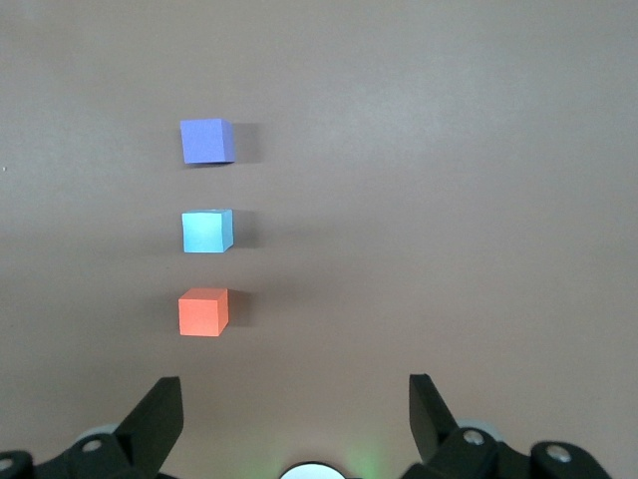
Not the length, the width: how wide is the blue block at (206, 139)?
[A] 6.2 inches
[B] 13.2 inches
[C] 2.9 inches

[C]

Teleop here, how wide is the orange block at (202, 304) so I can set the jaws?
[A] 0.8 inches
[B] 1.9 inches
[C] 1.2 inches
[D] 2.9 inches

[D]

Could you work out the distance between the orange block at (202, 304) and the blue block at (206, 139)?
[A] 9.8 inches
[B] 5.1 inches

[A]

